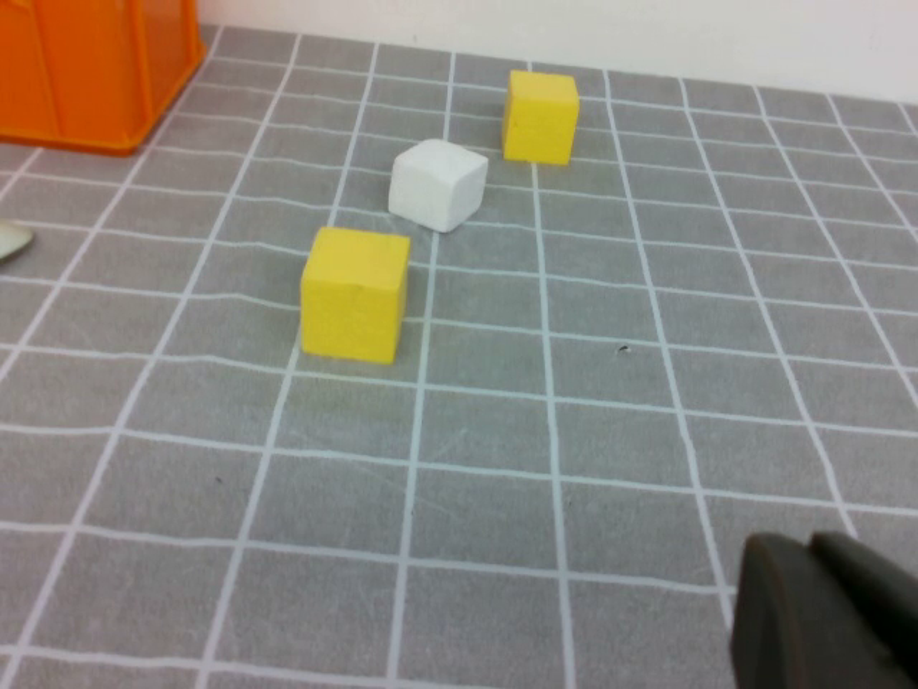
Where along the depth axis is the yellow cube seen at column 355, row 273, counting from the camera?
The distance between the lens and the yellow cube seen at column 355, row 273 is 0.316 m.
Width of the yellow cube seen at column 355, row 273 please.
The width of the yellow cube seen at column 355, row 273 is 0.038 m.
